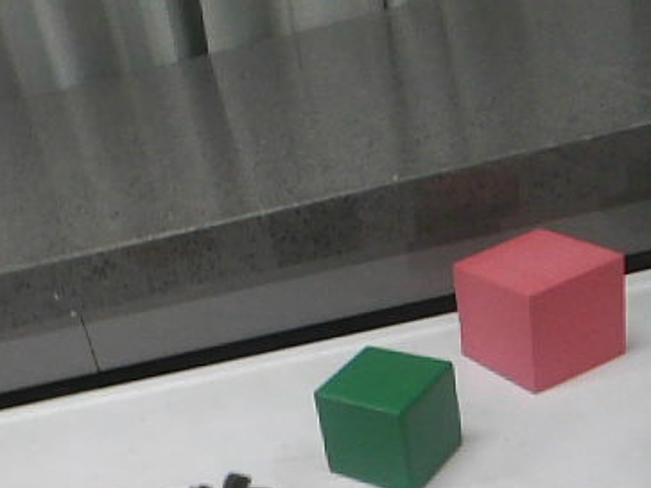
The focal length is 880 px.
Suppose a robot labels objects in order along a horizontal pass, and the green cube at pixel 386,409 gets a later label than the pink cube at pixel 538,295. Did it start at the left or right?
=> Right
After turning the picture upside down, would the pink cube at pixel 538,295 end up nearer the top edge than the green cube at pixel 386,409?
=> No
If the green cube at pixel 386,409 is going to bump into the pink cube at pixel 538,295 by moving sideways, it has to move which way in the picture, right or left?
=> Right
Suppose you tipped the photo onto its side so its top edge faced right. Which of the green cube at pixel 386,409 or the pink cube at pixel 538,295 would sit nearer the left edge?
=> The green cube
